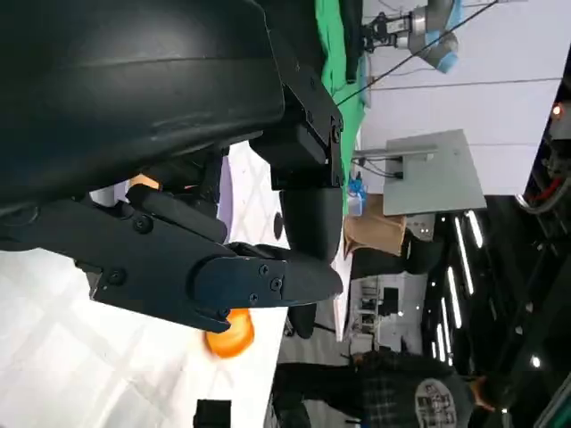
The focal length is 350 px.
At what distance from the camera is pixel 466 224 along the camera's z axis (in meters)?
5.204

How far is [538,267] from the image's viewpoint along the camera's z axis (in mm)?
3696

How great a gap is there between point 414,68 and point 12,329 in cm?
217.7

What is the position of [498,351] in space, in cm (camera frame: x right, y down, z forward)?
(276.5, 182.2, 461.9)

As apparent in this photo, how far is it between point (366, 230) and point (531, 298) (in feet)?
11.695

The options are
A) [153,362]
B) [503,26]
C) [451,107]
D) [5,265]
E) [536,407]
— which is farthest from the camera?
[536,407]

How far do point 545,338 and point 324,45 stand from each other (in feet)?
13.817

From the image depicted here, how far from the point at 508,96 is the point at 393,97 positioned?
62.6 cm

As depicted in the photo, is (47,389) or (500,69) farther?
(500,69)

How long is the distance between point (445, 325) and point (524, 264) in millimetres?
1626

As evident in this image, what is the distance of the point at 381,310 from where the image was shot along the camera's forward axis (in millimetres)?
5356

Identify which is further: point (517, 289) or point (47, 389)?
point (517, 289)

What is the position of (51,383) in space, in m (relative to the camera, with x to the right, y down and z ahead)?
(-0.158, 0.112, 0.229)

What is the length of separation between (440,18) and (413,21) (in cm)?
7.6

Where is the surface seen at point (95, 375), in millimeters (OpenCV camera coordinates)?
(-148, 123, 265)

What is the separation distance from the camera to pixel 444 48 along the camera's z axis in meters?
1.236

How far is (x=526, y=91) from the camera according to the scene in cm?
189.1

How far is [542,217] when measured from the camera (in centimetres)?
363.3

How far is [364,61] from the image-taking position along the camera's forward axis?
1374 millimetres

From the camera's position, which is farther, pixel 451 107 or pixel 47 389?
pixel 451 107

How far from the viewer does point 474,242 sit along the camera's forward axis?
5.084 meters

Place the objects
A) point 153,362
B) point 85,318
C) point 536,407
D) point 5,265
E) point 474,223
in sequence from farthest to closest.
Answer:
point 474,223 → point 536,407 → point 153,362 → point 85,318 → point 5,265

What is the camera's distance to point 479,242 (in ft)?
15.898
